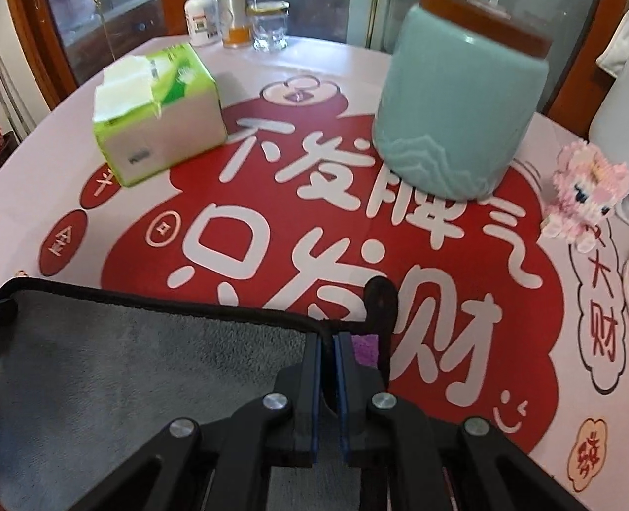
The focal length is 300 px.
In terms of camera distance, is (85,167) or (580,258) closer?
(580,258)

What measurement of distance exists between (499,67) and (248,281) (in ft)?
0.615

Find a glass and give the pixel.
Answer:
(237, 17)

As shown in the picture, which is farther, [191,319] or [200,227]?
[200,227]

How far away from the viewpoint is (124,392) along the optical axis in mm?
133

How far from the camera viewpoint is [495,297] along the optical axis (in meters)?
0.171

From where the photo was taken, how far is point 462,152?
0.164m

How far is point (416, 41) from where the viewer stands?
0.445 ft

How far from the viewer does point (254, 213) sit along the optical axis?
19.9 cm

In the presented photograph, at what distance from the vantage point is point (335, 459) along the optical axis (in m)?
0.120

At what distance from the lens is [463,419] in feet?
0.441

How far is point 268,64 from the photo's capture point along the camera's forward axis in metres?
0.315

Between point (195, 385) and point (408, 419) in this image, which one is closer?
point (408, 419)

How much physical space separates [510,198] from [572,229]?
64mm

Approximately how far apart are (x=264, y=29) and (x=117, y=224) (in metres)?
0.311

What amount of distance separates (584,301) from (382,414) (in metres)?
0.222

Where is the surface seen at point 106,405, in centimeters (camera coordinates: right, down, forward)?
(-12.1, 8.5, 12.7)

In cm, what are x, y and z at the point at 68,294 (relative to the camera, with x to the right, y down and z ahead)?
(-17.4, 2.6, 15.8)
